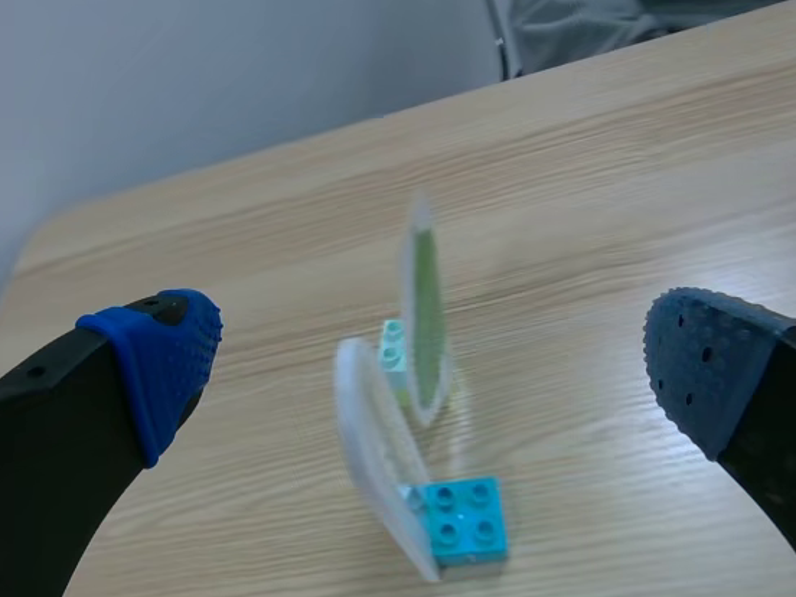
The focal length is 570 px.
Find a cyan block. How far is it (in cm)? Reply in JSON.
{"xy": [463, 519], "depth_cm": 25.7}
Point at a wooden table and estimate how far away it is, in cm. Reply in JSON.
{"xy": [615, 178], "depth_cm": 38.0}
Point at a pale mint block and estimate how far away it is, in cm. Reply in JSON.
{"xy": [392, 348], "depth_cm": 30.2}
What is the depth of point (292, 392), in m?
0.343
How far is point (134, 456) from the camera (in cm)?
9.3
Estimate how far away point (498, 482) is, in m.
0.277
